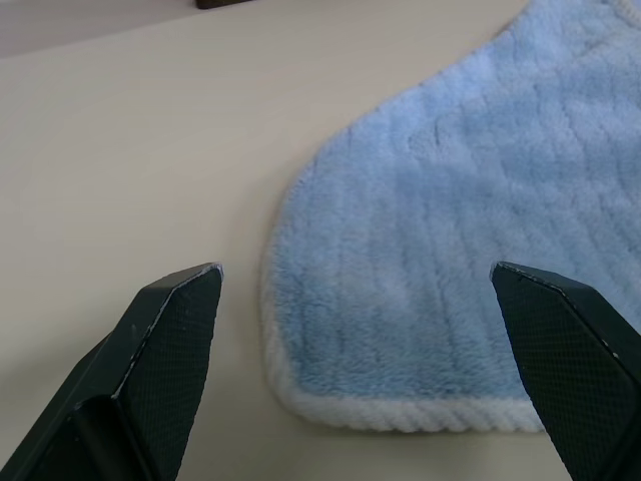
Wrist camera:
| viewer distance to pixel <616, 65> | 21 cm. |
| less depth (pixel <432, 187> vs pixel <170, 313>) | Pixel <170, 313>. |
| pixel <563, 187> distance from pixel <514, 266> | 9 cm. |
| distance between pixel <563, 366> and pixel <616, 65> | 22 cm. |
| nearest pick (pixel <563, 187>, pixel <563, 366>) | Pixel <563, 366>. |
| viewer distance to pixel <591, 347> | 6 cm. |
| pixel <514, 266> depth | 9 cm. |
